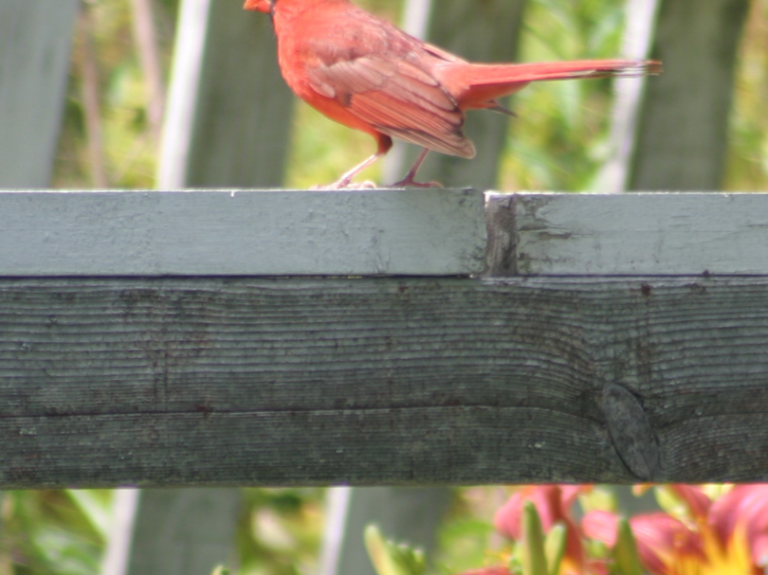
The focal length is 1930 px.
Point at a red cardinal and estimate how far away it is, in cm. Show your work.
Position in the image: (385, 63)
Opposite edges: (244, 7), (655, 69)
Size in pixels = sqrt((655 - 244)^2 + (69 - 7)^2) = 416 px
Physical size: about 19.0 cm
Distance from the camera = focal length * physical size / size in pixels = 1930 * 19.0 / 416 = 88.1 cm
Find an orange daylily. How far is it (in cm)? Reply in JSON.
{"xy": [736, 543], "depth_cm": 85.6}
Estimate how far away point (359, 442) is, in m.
0.73
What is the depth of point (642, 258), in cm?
73.7
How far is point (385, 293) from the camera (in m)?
0.73
